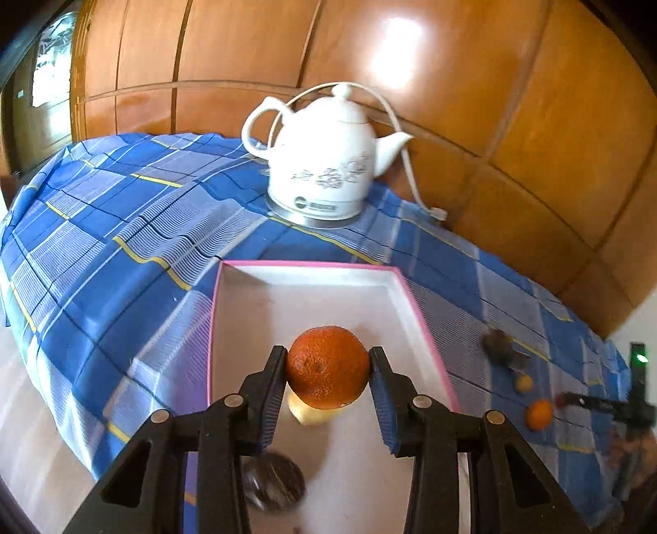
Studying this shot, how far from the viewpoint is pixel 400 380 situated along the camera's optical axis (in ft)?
0.299

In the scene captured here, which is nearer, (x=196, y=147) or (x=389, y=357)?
(x=389, y=357)

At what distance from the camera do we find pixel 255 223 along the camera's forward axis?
316mm

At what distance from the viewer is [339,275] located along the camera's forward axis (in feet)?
0.869

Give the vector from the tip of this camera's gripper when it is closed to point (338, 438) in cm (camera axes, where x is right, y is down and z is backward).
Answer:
(0.9, 8.1, -3.7)

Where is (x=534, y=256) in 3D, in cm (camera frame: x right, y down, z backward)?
(47.7, -7.0, -43.0)

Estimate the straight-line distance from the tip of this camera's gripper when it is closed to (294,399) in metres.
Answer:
0.059

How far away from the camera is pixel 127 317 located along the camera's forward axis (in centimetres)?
17.1

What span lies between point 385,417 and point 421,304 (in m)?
0.232

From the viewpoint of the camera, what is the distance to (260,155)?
31.8cm

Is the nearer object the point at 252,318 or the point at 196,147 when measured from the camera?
the point at 252,318

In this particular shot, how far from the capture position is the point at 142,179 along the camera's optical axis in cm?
34.3

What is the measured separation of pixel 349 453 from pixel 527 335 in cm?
35.7

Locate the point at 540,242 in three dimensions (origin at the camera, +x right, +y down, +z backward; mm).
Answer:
(476, -99, -405)

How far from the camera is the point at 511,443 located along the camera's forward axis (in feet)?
0.161

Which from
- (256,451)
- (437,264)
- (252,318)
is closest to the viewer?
(256,451)

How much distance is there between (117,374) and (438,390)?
0.278m

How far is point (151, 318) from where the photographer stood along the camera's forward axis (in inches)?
7.49

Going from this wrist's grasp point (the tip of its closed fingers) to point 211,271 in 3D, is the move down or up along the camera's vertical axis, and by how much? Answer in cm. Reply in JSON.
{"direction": "up", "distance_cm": 5.0}

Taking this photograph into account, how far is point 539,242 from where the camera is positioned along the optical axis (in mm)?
406

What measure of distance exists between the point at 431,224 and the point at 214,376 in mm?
443

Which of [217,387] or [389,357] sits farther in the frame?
[389,357]

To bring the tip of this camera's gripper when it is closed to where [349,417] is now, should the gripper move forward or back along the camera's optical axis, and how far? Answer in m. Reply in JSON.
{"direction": "forward", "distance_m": 0.051}

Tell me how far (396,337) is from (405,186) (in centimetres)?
34.6

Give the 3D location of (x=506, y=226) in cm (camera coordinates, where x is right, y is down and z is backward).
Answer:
(38.0, -12.7, -42.5)

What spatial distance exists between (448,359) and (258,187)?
0.368 metres

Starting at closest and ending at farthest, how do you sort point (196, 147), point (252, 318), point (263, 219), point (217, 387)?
1. point (217, 387)
2. point (252, 318)
3. point (263, 219)
4. point (196, 147)
